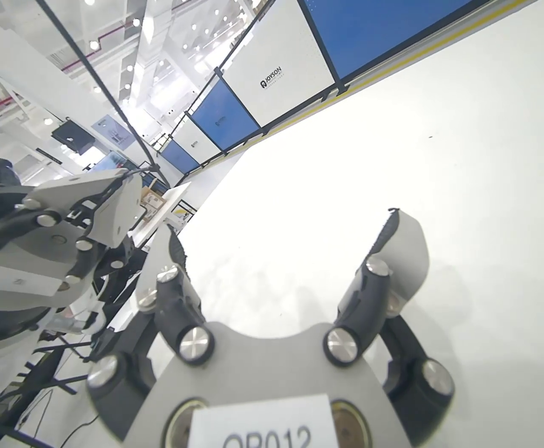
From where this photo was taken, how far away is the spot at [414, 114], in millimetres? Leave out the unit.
242
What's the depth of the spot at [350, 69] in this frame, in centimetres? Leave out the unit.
191.5
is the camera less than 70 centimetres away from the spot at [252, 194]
yes
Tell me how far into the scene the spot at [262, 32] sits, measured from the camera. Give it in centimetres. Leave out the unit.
198.4
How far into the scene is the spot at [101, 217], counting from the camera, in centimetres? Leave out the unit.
11.3
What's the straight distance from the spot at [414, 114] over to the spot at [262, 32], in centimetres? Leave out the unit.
249.3
